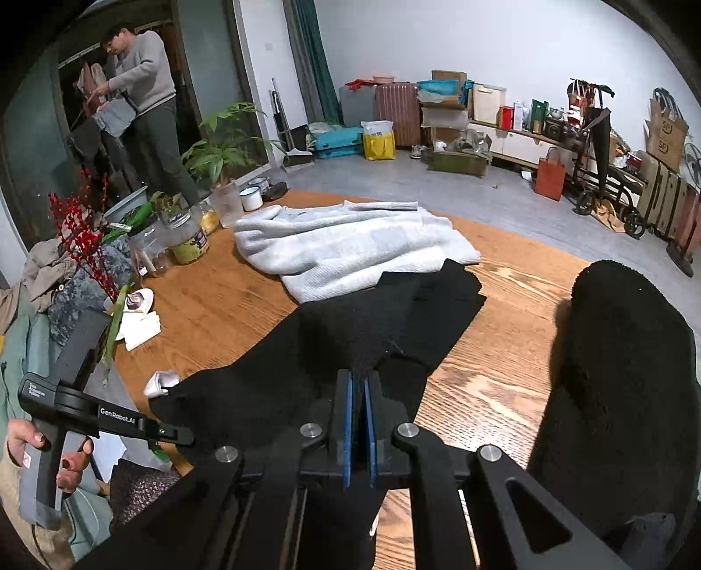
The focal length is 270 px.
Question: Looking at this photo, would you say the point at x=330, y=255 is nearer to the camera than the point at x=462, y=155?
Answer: yes

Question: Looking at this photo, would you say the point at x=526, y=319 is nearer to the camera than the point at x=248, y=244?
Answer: yes

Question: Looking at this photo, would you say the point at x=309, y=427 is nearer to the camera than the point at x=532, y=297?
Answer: yes

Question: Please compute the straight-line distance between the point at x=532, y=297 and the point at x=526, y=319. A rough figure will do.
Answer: About 5 cm apart.

